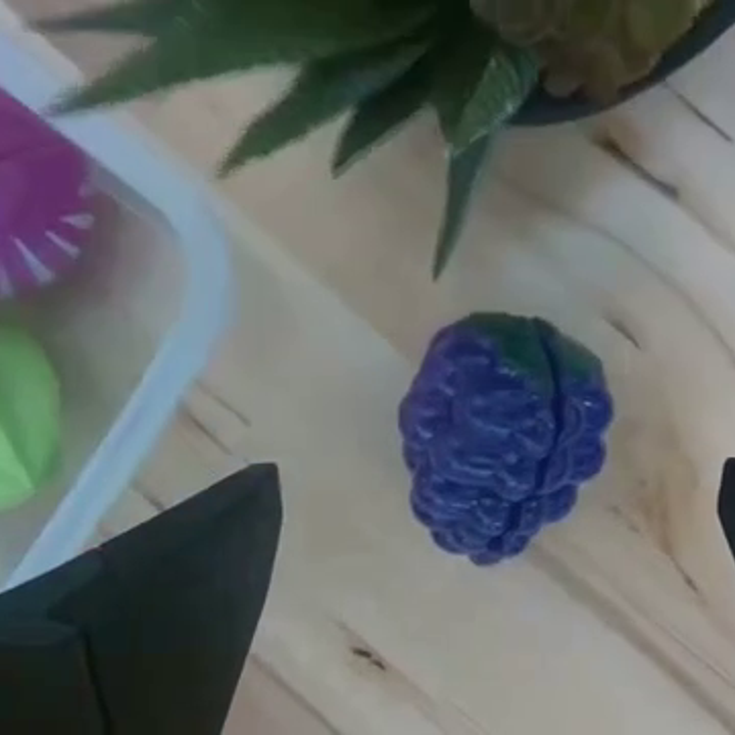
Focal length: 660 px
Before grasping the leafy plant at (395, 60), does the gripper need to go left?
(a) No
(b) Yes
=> (b)
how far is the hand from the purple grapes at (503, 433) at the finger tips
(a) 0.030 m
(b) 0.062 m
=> (a)
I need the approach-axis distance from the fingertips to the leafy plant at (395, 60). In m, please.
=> 0.023 m
